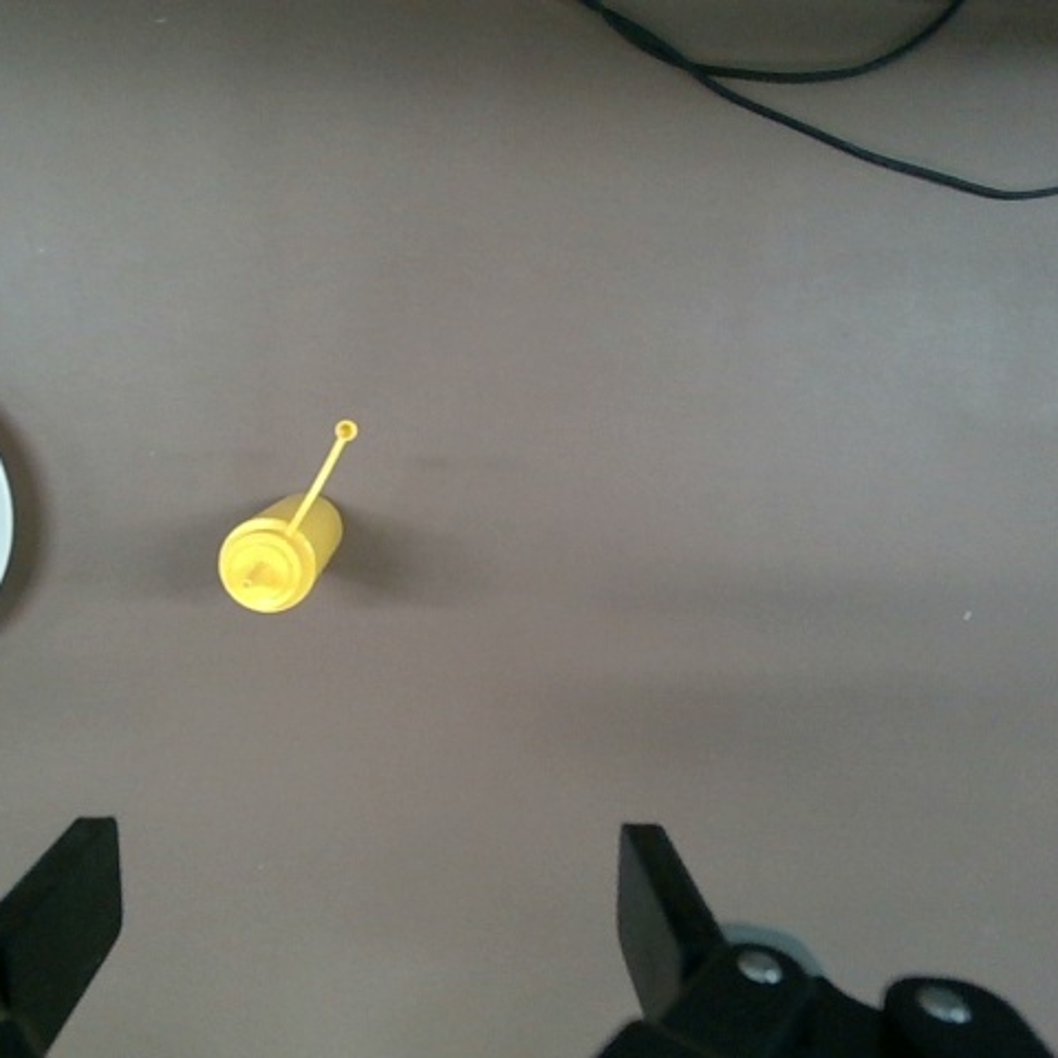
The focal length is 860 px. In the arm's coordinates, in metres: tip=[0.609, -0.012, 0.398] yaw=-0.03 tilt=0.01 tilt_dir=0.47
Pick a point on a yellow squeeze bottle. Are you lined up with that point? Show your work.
Yellow squeeze bottle: at (274, 556)
Going straight down, the gripper lands at: (407, 555)
Offset right in the image ≈ -0.062 m
Offset up in the image ≈ 0.022 m
Image right, in the arm's axes = (cos(yaw), sin(yaw)) = (cos(-0.03), sin(-0.03)) = (1.000, -0.030)
Image up, in the arm's axes = (-sin(yaw), cos(yaw)) = (0.030, 1.000)
Move = offset right × image right + offset up × image up = -0.062 × (1.000, -0.030) + 0.022 × (0.030, 1.000) = (-0.061, 0.024) m
Goal = tip + move = (0.609, -0.012) + (-0.061, 0.024) = (0.548, 0.012) m
Distance to move = √((-0.061)² + 0.024²) = 0.066 m
Lined up (within 0.02 m)? 0.066 ≥ 0.02, so no
